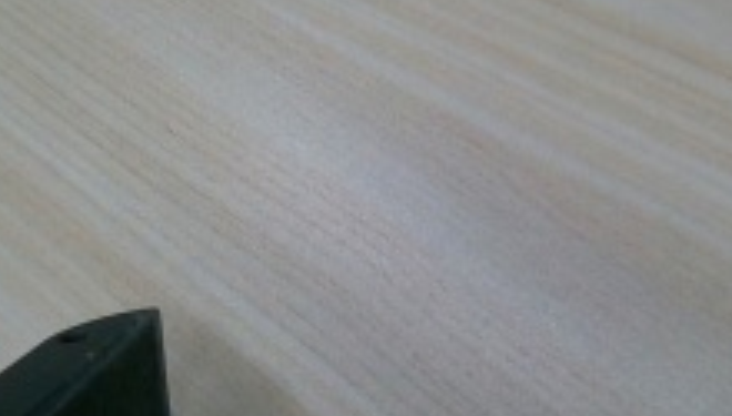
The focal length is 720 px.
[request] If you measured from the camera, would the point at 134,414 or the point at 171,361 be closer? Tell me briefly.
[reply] The point at 134,414.
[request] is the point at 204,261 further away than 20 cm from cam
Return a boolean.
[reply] false
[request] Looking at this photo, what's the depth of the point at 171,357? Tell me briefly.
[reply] Close to 10.8 cm.
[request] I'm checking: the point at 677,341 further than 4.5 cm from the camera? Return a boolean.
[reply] true
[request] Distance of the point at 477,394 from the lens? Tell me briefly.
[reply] 10.0 cm from the camera.
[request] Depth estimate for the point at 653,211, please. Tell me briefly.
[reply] Roughly 11.3 cm from the viewpoint.
